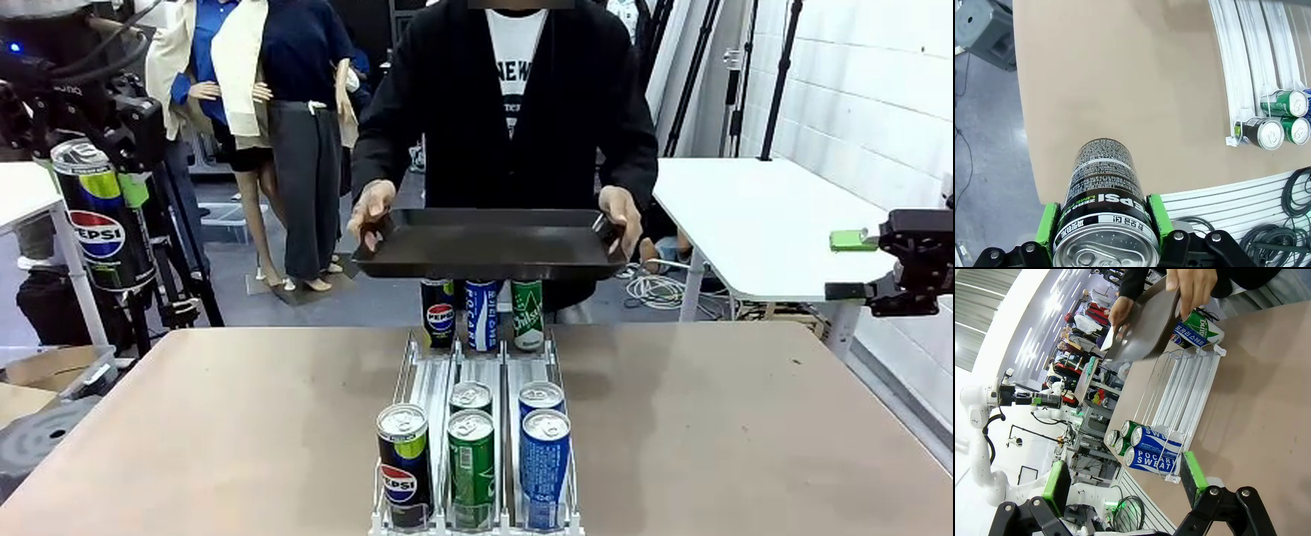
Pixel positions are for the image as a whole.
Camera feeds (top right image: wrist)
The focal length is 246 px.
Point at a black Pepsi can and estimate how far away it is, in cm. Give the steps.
Pixel: (1100, 189)
Edge pixels: (1058, 220), (1146, 210)
Size in the image = √((1146 - 1058)² + (220 - 210)²) = 89 px
Physical size ≈ 4.8 cm
Depth = focal length · physical size / size in the image = 246 · 4.8 / 89 = 13.3 cm
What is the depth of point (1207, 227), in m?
0.689
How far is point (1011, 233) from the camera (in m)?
1.637
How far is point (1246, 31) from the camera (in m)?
0.478
